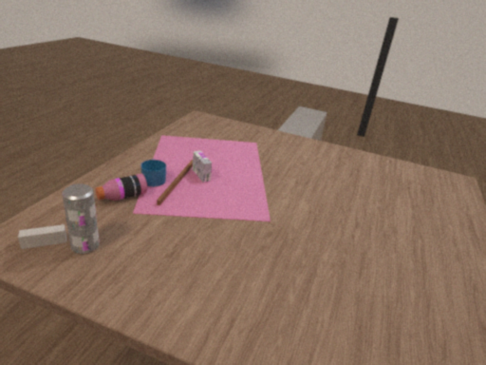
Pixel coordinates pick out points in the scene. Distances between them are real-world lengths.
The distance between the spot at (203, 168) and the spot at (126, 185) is 20.8 centimetres.
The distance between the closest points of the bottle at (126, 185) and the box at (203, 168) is 15.9 centimetres.
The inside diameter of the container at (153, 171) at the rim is 6.3 centimetres.
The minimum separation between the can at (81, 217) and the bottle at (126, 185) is 11.6 centimetres.
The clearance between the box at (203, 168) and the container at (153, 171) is 8.7 centimetres.
